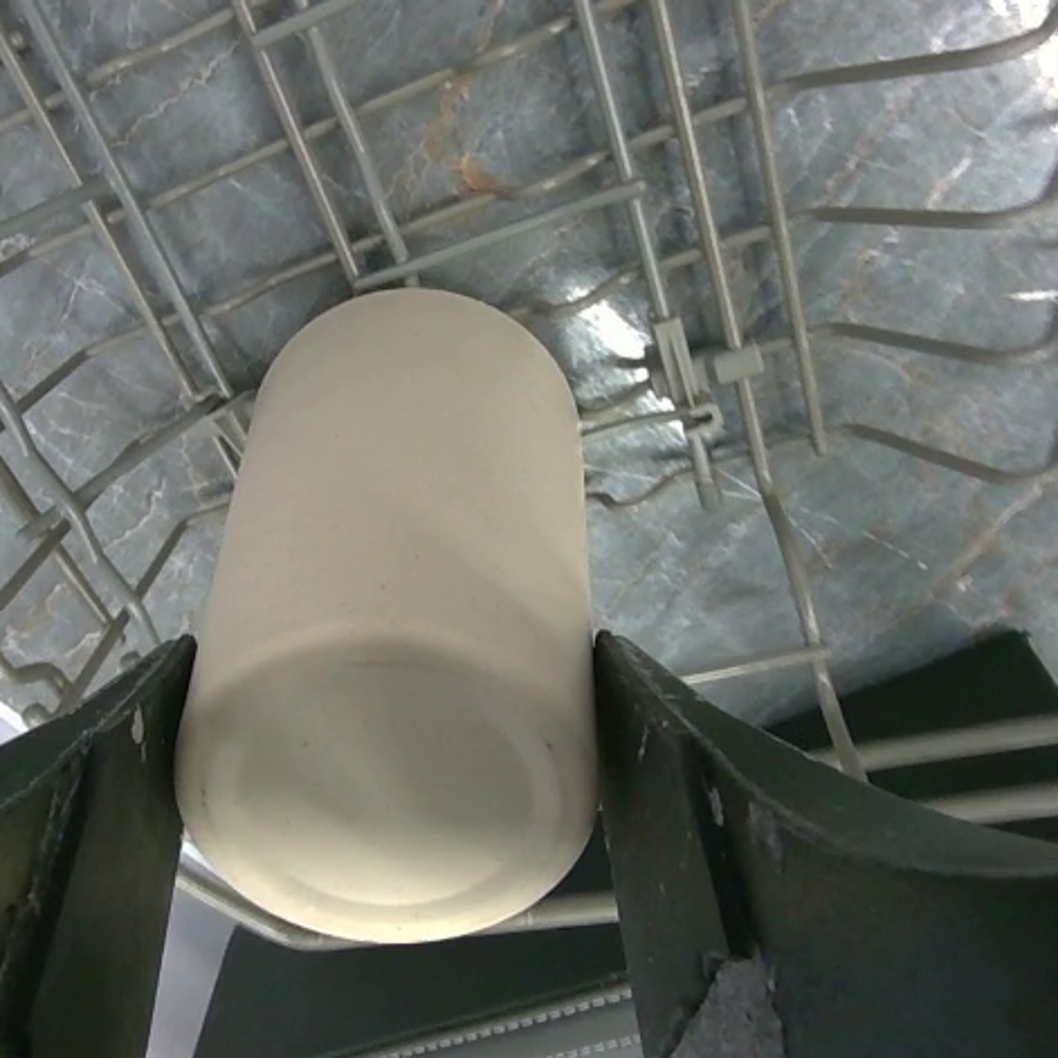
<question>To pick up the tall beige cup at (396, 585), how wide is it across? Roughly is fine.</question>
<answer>Approximately 62 millimetres.</answer>
